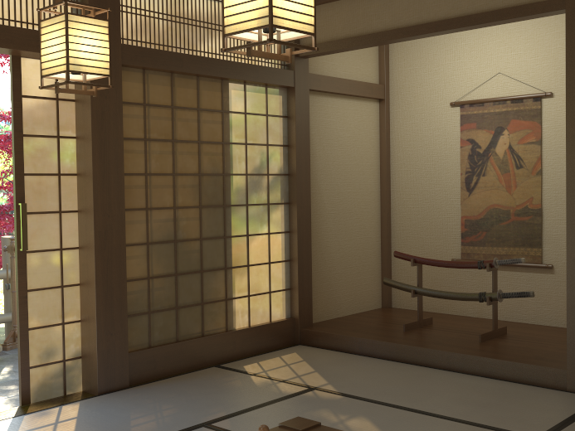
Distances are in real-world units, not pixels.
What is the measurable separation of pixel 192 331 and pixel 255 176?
4.56ft

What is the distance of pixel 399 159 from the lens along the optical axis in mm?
7334

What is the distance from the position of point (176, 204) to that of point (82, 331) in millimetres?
1151

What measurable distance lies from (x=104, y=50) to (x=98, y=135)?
5.67 ft

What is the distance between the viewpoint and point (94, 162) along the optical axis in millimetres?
4830

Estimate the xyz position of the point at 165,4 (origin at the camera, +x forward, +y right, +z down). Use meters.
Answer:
(5.37, -0.90, -1.55)

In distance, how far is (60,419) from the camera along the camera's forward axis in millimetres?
4344

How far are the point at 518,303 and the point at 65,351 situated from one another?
3.91 metres

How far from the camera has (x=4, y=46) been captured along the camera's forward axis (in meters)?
4.36

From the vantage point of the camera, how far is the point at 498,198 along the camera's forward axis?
663cm

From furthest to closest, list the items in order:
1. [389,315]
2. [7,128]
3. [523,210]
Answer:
1. [7,128]
2. [389,315]
3. [523,210]

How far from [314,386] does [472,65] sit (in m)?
3.44

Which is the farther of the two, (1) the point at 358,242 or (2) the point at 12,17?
(1) the point at 358,242

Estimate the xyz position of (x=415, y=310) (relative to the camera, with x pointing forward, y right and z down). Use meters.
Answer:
(7.27, 1.25, 0.93)

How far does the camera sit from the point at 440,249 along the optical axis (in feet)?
23.2

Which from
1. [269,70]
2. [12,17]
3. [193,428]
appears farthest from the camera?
[269,70]

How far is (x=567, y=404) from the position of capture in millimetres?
4562

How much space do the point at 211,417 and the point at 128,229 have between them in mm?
1510

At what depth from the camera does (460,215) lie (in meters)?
6.91

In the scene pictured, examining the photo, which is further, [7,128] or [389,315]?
[7,128]

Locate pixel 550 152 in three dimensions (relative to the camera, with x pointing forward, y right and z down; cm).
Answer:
(632, 224, -54)

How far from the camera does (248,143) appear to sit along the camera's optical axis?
6022 millimetres

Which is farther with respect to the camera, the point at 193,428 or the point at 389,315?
the point at 389,315
